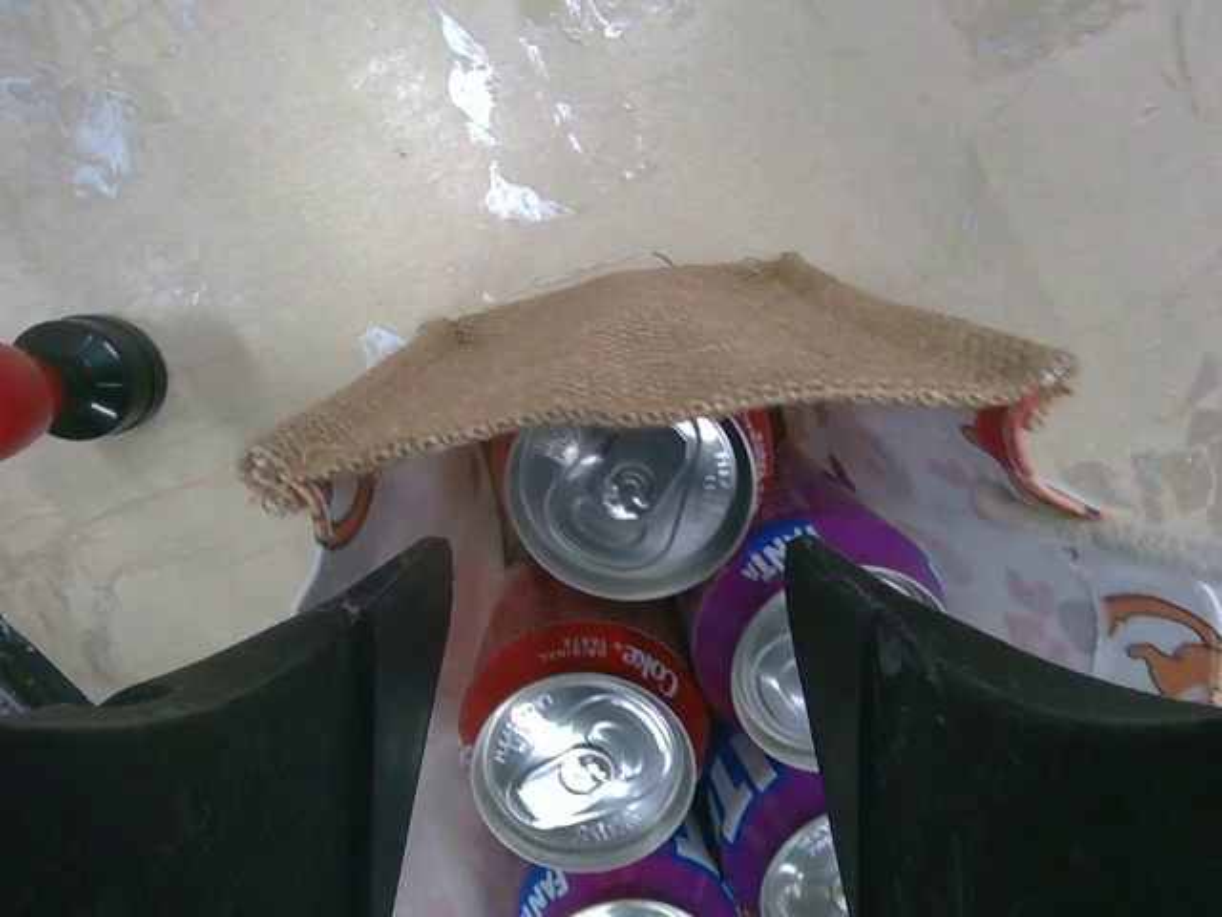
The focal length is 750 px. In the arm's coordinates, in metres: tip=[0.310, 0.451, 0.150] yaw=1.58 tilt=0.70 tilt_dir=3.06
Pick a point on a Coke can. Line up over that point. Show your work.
Coke can: at (631, 514)
Spot straight below the gripper: (613, 528)
Gap right in the picture: about 0.004 m
Gap up in the picture: about 0.003 m
Picture right, in the arm's axes = (cos(yaw), sin(yaw)) = (cos(1.58), sin(1.58)) = (-0.009, 1.000)
Picture up, in the arm's axes = (-sin(yaw), cos(yaw)) = (-1.000, -0.009)
Move = gap right * picture right + gap up * picture up = 0.004 * (-0.009, 1.000) + 0.003 * (-1.000, -0.009) = (-0.003, 0.004) m
Target = tip + move = (0.310, 0.451) + (-0.003, 0.004) = (0.307, 0.455) m
Distance to move = sqrt((-0.003)^2 + 0.004^2) = 0.005 m
Lined up before the move (within 0.02 m)? 0.005 < 0.02, so yes
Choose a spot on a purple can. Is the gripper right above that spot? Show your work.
Purple can: at (676, 877)
Spot straight below the gripper: (613, 528)
Gap right in the picture: about 0.017 m
Gap up in the picture: about -0.101 m
Picture right, in the arm's axes = (cos(yaw), sin(yaw)) = (cos(1.58), sin(1.58)) = (-0.009, 1.000)
Picture up, in the arm's axes = (-sin(yaw), cos(yaw)) = (-1.000, -0.009)
Move = gap right * picture right + gap up * picture up = 0.017 * (-0.009, 1.000) + (-0.101) * (-1.000, -0.009) = (0.101, 0.018) m
Target = tip + move = (0.310, 0.451) + (0.101, 0.018) = (0.411, 0.469) m
Distance to move = sqrt(0.101^2 + 0.018^2) = 0.103 m
Lined up (within 0.02 m)? 0.103 >= 0.02, so no
